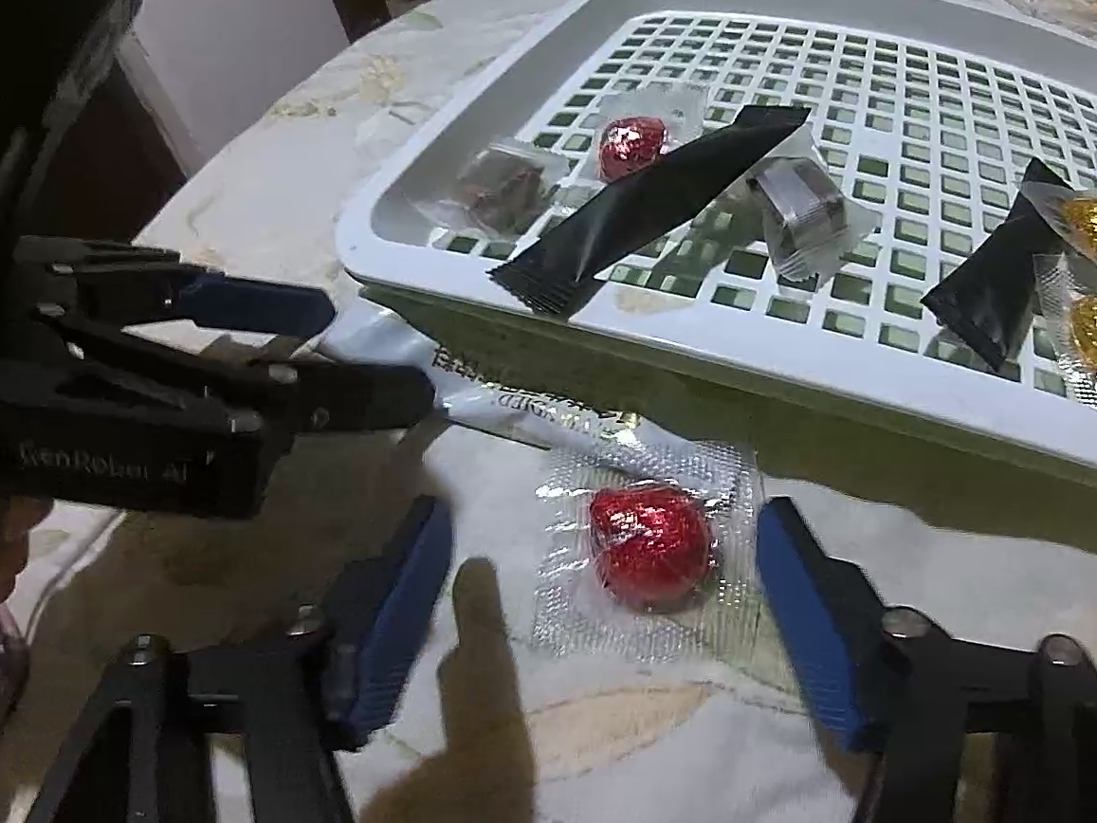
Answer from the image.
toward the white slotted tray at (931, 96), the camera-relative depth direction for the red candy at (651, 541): farther
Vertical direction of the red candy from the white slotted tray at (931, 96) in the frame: down
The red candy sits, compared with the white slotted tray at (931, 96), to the left in the photo.
